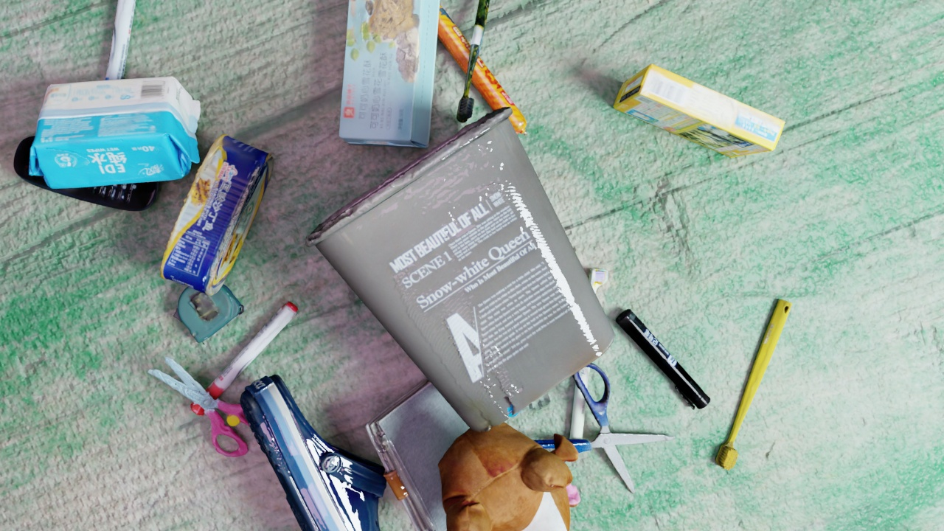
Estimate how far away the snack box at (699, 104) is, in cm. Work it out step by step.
Edges: (623, 82), (775, 147)
Actual size across the view ~ 16.0 cm
Size in pixels = sqrt((775 - 623)**2 + (147 - 82)**2) = 165 px
Focal length ~ 680 px
Distance from the camera = focal length * actual size / size in pixels = 680 * 16.0 / 165 = 65.9 cm
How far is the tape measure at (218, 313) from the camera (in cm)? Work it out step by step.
Edges: (182, 323), (229, 288)
Actual size across the view ~ 5.7 cm
Size in pixels = sqrt((229 - 182)**2 + (323 - 288)**2) = 59 px
Distance from the camera = focal length * actual size / size in pixels = 680 * 5.7 / 59 = 65.7 cm
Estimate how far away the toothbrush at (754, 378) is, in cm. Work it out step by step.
Edges: (783, 299), (722, 468)
Actual size across the view ~ 19.0 cm
Size in pixels = sqrt((783 - 722)**2 + (468 - 299)**2) = 180 px
Distance from the camera = focal length * actual size / size in pixels = 680 * 19.0 / 180 = 71.8 cm
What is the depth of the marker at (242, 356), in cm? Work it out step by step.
Edges: (295, 304), (194, 412)
Actual size across the view ~ 14.9 cm
Size in pixels = sqrt((295 - 194)**2 + (412 - 304)**2) = 148 px
Distance from the camera = focal length * actual size / size in pixels = 680 * 14.9 / 148 = 68.5 cm
